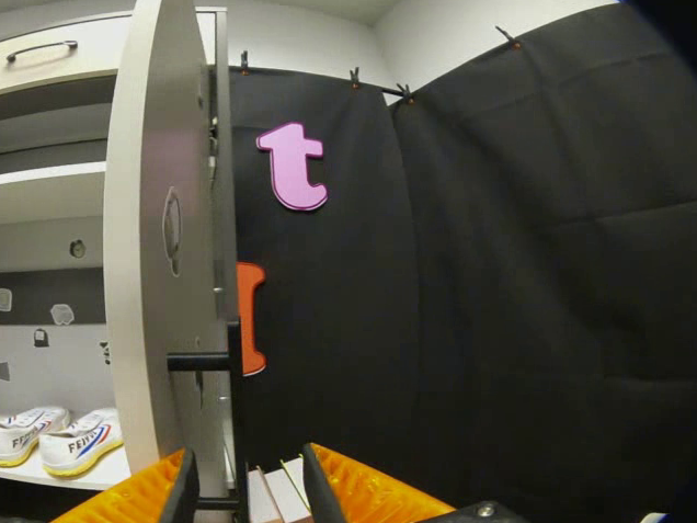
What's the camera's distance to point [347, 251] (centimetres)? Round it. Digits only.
90
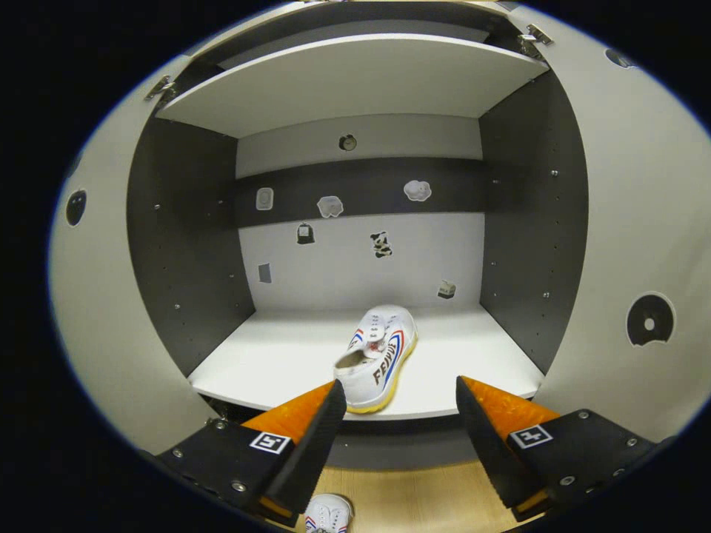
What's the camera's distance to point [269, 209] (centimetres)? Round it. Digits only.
43
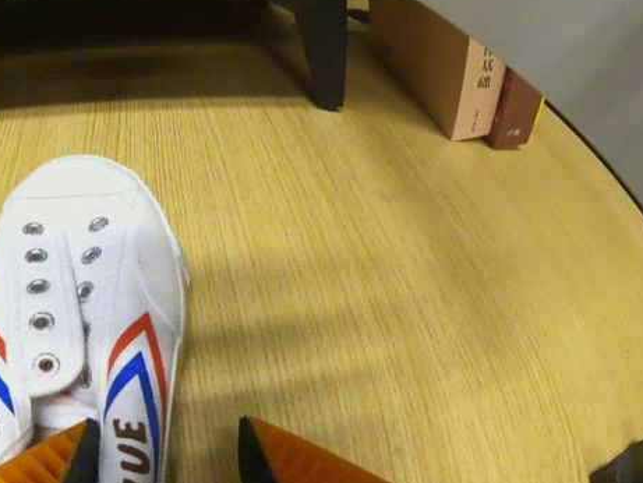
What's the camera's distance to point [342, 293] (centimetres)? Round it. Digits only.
21
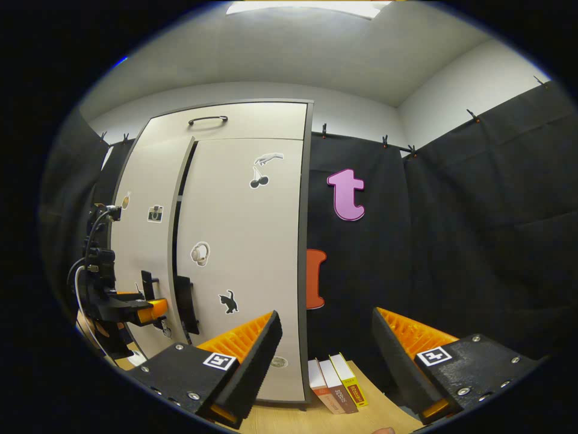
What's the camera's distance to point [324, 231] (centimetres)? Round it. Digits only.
82
